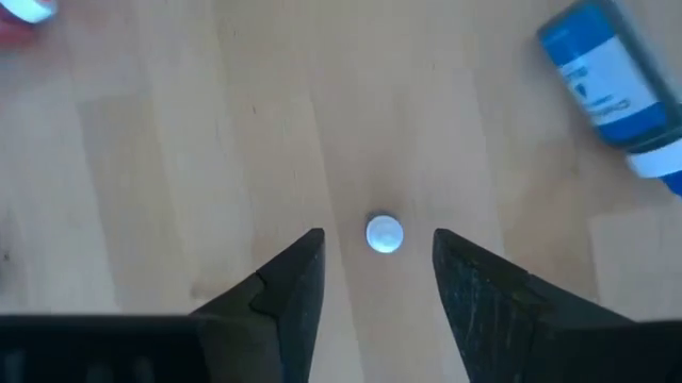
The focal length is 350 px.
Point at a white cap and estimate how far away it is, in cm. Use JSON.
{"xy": [383, 233], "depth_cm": 16.8}
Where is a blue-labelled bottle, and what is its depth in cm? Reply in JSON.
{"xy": [612, 80], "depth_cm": 16.3}
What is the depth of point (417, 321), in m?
0.202
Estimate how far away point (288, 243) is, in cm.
20.4
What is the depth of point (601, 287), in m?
0.196
